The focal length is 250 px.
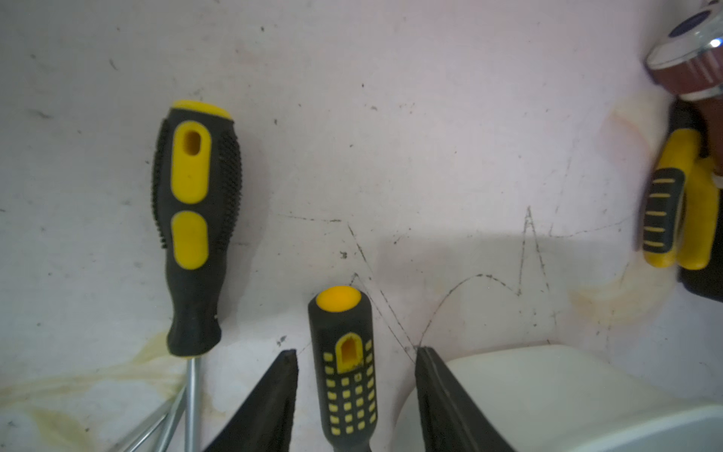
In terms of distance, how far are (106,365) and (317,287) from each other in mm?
85

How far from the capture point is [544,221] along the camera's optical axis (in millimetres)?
152

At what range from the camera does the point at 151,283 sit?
10.0 centimetres

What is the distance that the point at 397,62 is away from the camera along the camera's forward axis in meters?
0.12

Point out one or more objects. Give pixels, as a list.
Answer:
- black-and-yellow screwdriver (346,383)

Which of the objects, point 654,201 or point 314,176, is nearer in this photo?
point 314,176

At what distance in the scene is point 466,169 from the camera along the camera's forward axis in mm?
132

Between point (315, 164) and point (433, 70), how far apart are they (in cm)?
7.1

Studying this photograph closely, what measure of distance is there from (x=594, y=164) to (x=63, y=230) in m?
0.26

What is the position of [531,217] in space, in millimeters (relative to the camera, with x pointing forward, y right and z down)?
(148, 102, -1)

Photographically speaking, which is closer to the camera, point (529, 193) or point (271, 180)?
point (271, 180)

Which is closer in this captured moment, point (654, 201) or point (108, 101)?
point (108, 101)

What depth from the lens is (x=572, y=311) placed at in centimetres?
16.7

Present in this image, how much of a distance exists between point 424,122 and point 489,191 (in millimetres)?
52

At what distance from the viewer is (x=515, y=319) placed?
0.506ft

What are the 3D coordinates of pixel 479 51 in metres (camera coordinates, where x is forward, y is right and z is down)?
(0.127, 0.062, -0.079)

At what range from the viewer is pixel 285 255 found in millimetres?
112

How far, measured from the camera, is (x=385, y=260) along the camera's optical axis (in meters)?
0.13
